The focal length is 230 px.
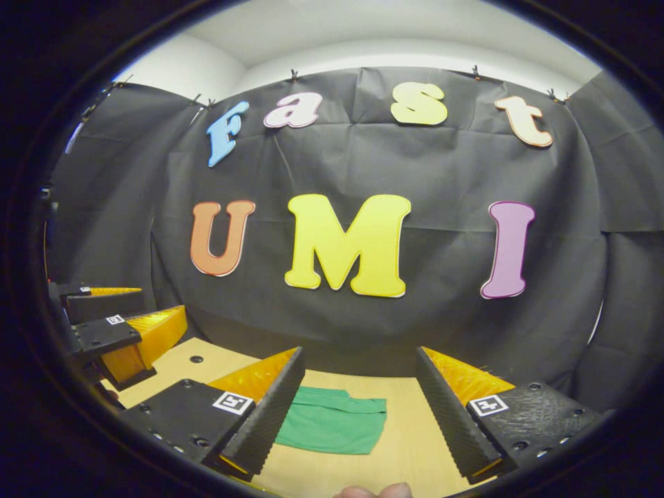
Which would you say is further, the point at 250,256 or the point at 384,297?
the point at 250,256

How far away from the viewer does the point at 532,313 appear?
43.3cm

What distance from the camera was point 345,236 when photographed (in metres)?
0.610

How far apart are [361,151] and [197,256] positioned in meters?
0.712

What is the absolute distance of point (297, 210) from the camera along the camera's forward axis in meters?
0.652

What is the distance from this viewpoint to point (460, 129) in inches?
21.84

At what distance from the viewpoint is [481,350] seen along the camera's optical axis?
51.6 centimetres

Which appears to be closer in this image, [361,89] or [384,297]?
[384,297]

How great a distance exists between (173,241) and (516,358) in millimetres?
1375

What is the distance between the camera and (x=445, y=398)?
0.233 feet

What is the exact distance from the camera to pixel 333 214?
62.5cm

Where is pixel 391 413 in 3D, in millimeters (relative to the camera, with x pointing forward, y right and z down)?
(421, 138, 501)

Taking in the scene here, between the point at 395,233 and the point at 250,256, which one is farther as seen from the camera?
the point at 250,256

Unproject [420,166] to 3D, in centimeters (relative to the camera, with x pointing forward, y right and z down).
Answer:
(58.2, 25.7, -28.4)

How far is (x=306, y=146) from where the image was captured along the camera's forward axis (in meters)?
0.666

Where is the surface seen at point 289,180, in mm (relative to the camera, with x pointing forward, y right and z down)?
(670, -140, -245)

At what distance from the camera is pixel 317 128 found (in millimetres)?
670

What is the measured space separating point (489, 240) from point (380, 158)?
0.421 m

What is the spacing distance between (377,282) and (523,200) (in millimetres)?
539

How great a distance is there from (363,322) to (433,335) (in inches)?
8.26

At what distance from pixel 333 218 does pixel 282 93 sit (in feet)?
2.430
